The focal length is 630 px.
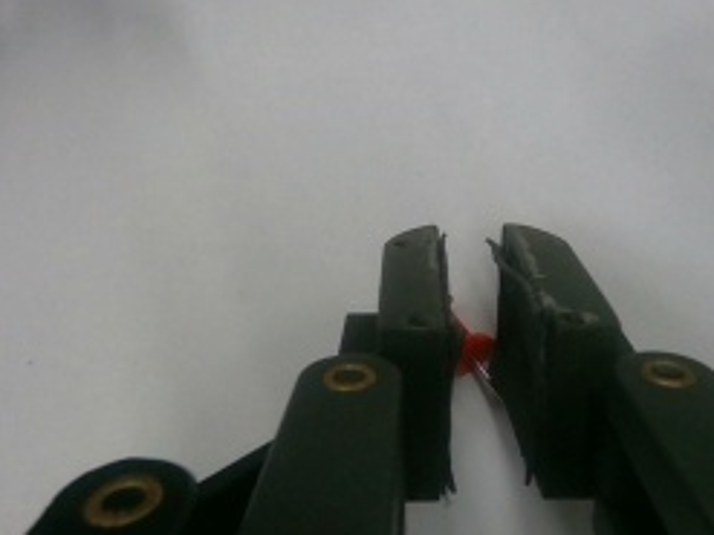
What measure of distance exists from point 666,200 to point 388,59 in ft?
0.22

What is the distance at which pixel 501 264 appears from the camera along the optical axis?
0.314 feet

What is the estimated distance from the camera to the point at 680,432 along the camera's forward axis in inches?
2.30

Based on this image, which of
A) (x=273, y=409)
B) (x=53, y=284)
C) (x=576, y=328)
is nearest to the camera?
(x=576, y=328)

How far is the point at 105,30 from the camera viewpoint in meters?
0.18

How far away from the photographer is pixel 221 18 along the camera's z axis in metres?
0.17

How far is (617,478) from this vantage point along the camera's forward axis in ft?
0.23

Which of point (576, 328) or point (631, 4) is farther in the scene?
point (631, 4)

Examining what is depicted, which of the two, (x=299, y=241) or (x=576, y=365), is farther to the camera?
(x=299, y=241)

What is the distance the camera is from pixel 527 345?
0.08 metres

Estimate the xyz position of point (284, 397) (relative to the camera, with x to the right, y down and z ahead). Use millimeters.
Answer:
(-13, 24, 119)

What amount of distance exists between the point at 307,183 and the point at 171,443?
0.06 metres

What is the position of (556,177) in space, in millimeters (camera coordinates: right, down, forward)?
(38, -17, 118)

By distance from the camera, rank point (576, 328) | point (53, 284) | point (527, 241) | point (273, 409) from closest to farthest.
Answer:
1. point (576, 328)
2. point (527, 241)
3. point (273, 409)
4. point (53, 284)

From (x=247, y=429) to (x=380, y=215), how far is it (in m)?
0.05

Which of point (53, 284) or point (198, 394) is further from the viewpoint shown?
point (53, 284)

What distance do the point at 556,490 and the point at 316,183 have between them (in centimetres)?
8.1

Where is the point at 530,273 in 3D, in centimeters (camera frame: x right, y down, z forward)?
(2.4, 0.1, 8.6)

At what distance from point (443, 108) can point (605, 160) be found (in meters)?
0.04

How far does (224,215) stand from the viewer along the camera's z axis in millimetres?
140

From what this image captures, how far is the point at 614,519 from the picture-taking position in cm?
7.0

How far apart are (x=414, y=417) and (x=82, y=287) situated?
97mm

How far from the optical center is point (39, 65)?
18.1 cm
